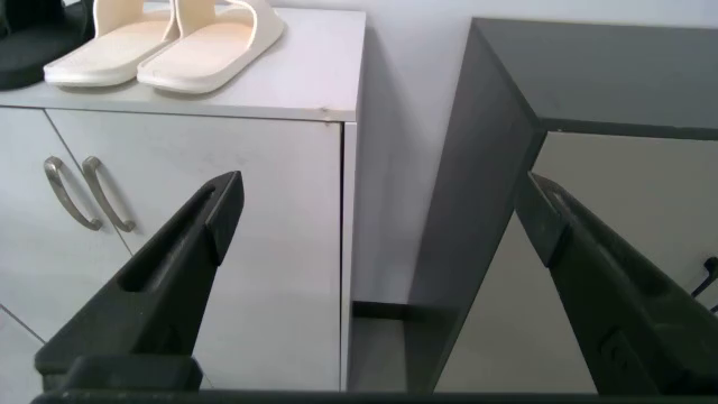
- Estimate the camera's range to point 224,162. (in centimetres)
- about 36.0 centimetres
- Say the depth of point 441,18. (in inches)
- about 21.3 inches
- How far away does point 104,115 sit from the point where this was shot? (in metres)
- about 0.323 metres
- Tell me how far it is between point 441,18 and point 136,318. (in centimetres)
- about 58.0 centimetres
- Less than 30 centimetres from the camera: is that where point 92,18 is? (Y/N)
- N
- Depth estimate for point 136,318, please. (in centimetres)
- about 6.7 centimetres
